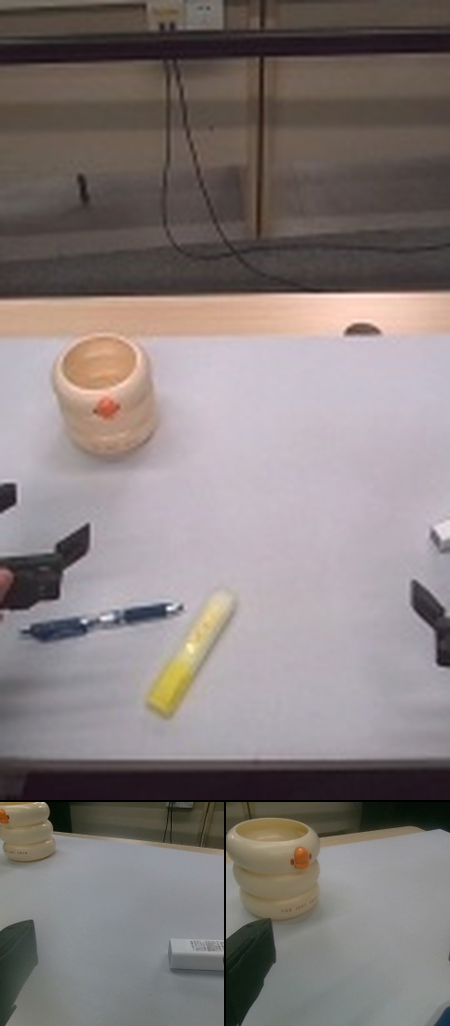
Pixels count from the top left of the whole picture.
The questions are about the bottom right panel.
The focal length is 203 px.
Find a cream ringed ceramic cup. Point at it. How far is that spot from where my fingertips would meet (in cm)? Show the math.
Where the fingertips would meet: pixel (359, 927), depth ≈ 11.4 cm
Cream ringed ceramic cup: pixel (273, 867), depth ≈ 20.3 cm
Ahead = object depth − fingertip depth = 20.3 − 11.4 = 8.9 cm
Right of the fingertips ≈ -8.0 cm
Down from the fingertips ≈ -5.4 cm
Distance = √(ahead² + right² + down²) = √(8.9² + (-8.0)² + (-5.4)²) = 13.1 cm
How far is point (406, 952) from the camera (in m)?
0.24
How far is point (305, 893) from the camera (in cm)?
24.7
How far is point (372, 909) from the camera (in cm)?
29.1
